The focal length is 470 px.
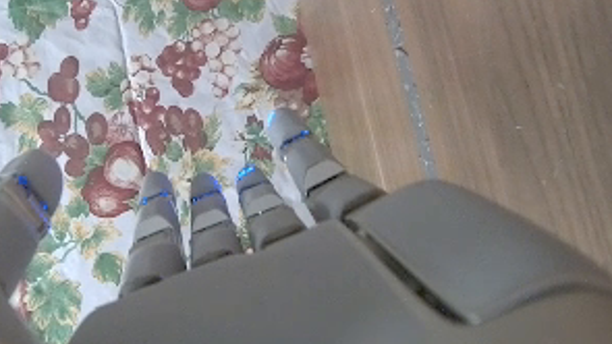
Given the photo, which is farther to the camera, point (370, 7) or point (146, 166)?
point (146, 166)

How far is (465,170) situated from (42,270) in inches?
17.83

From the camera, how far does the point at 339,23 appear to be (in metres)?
0.42

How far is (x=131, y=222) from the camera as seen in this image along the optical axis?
510mm

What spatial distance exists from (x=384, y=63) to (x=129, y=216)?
0.33 m

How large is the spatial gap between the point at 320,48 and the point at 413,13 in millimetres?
231

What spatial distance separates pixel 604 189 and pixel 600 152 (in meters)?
0.01

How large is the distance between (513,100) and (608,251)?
0.06 meters

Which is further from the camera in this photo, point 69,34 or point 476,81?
point 69,34

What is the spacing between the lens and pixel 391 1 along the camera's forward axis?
30.6 centimetres

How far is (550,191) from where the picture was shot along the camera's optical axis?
0.20m

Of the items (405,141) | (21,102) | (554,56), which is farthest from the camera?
(21,102)

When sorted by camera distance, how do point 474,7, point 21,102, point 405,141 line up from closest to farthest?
1. point 474,7
2. point 405,141
3. point 21,102

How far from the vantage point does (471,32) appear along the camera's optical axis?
228mm

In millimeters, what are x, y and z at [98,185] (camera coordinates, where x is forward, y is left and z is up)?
(506, 243, -15)

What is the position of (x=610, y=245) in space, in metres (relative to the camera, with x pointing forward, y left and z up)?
(0.180, -0.095, -0.021)

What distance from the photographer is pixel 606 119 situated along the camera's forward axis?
0.17 meters

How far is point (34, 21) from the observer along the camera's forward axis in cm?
51.1

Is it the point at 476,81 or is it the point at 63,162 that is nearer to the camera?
the point at 476,81

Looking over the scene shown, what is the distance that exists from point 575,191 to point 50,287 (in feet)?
1.63

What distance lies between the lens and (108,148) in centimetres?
51.2

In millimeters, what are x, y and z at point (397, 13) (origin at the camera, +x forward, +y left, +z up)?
(298, -52, 90)

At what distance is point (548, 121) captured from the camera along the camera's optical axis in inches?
7.65
